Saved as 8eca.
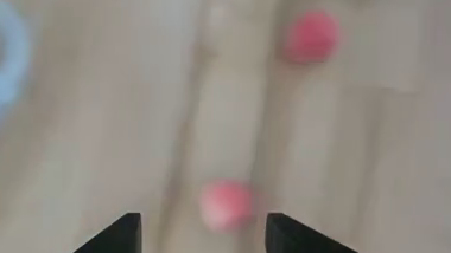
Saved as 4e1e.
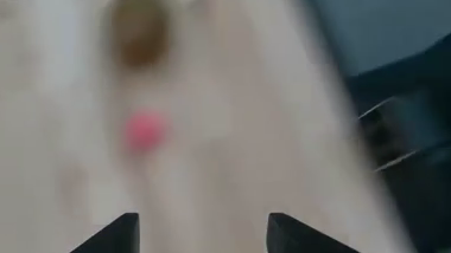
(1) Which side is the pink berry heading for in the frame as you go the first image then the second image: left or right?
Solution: Left
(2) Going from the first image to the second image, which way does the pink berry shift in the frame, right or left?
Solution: Left
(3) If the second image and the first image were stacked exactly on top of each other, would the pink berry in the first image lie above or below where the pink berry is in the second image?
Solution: Above
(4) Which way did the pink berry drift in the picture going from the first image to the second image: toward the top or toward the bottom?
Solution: Toward the bottom
